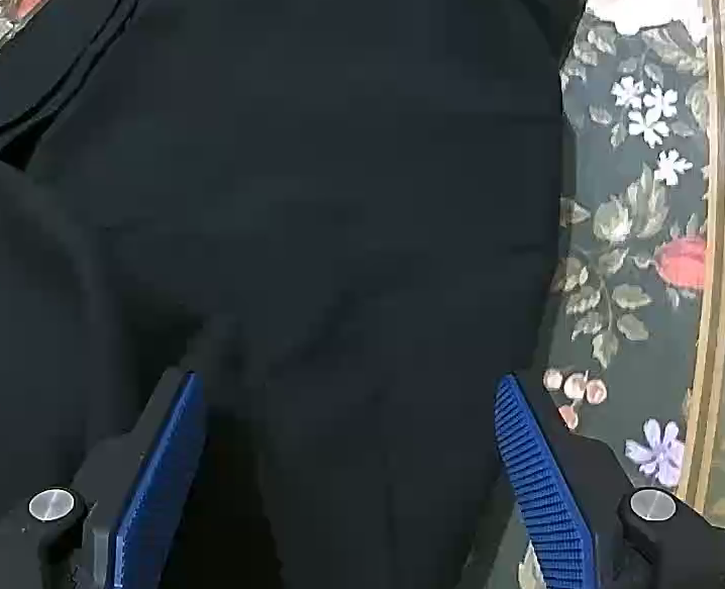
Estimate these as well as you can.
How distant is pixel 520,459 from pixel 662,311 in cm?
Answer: 9.5 cm
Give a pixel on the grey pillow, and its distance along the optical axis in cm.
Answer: The camera can't see the grey pillow from here.
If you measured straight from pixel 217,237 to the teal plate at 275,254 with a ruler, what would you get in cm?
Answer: I can't find the teal plate in this picture.
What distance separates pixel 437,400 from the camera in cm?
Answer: 13.8 cm
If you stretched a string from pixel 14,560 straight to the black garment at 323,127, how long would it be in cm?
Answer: 14.2 cm
